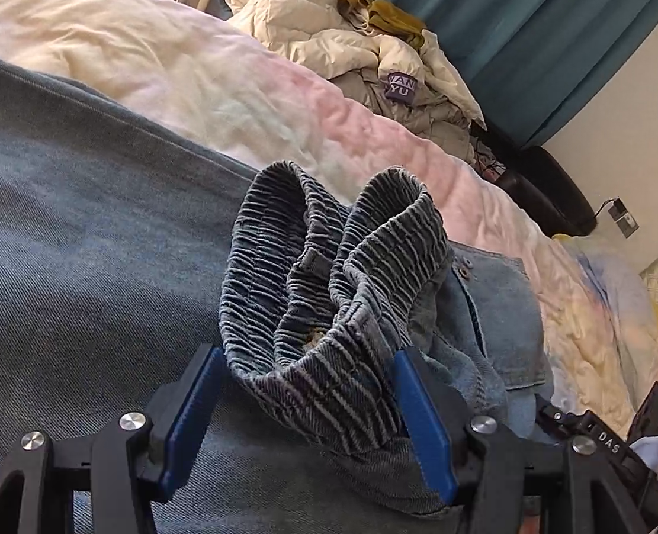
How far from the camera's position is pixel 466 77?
133.2 centimetres

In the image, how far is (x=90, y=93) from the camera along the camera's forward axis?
16.5 cm

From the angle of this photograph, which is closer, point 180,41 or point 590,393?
point 180,41

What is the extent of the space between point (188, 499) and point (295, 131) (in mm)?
305

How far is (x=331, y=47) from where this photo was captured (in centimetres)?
80.6

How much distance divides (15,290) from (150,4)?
34.0cm

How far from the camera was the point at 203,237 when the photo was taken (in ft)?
0.594

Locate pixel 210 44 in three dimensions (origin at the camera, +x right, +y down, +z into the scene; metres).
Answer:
(-0.119, -0.231, 0.310)

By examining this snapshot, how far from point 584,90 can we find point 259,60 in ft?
6.276

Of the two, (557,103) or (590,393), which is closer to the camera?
(590,393)

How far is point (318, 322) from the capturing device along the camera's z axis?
146 millimetres

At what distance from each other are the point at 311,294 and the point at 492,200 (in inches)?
20.46

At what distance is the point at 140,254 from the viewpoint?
0.149m

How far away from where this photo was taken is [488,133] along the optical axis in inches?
61.62

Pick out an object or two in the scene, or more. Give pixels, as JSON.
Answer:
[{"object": "bunched elastic waistband", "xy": [330, 282]}]

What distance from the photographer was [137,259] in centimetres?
14.6

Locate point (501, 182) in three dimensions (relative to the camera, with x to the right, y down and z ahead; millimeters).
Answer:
(557, -265, 1047)

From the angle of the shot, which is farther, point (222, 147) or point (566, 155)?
point (566, 155)
